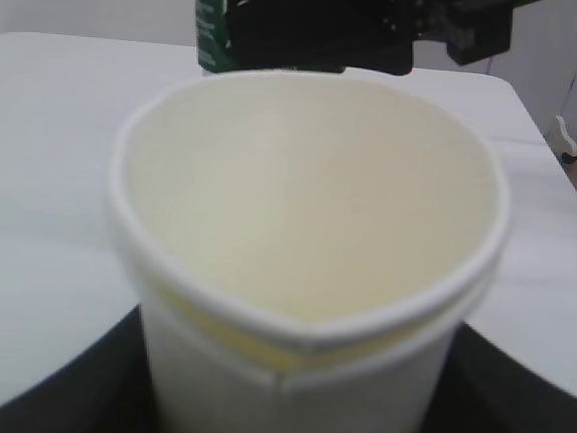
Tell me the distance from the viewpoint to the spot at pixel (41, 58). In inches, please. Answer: 20.4 inches
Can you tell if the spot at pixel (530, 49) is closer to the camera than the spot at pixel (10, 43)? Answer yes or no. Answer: no
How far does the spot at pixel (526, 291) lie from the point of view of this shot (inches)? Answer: 10.4 inches
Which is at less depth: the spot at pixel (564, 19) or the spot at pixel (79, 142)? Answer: the spot at pixel (79, 142)
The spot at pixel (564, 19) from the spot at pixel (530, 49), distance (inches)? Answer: 5.3 inches
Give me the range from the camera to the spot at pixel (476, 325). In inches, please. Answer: 9.5 inches
